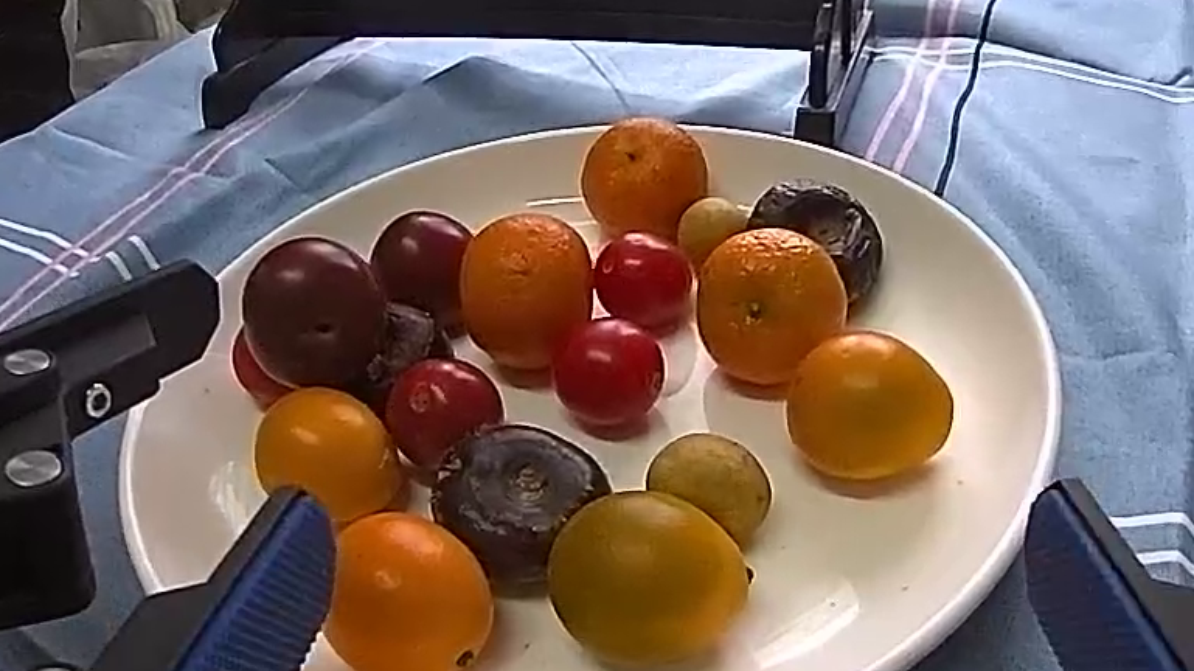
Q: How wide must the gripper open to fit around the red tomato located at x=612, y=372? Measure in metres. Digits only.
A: 0.03
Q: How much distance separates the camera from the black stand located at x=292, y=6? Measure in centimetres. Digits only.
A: 53
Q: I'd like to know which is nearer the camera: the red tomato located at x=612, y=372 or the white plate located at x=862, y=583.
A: white plate
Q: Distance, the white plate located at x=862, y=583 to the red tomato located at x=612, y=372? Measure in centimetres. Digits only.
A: 9
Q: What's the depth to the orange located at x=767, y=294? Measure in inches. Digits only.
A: 10
